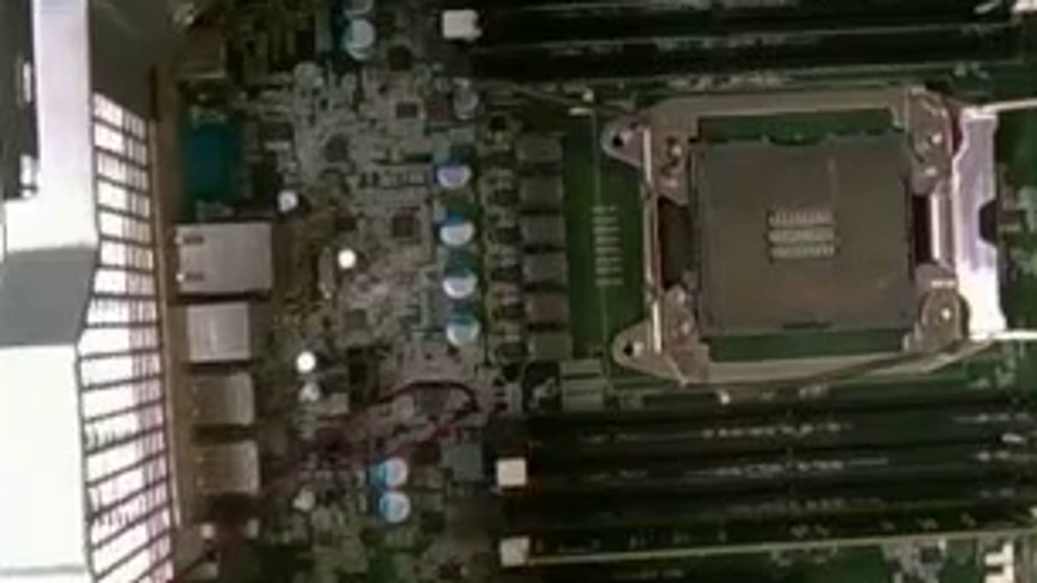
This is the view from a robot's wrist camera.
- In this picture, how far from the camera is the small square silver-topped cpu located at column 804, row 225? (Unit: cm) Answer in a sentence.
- Along the camera's viewing axis, the small square silver-topped cpu located at column 804, row 225 is 35.4 cm out.
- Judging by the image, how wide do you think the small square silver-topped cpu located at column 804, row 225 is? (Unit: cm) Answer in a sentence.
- The span of the small square silver-topped cpu located at column 804, row 225 from edge to edge is 5.6 cm.
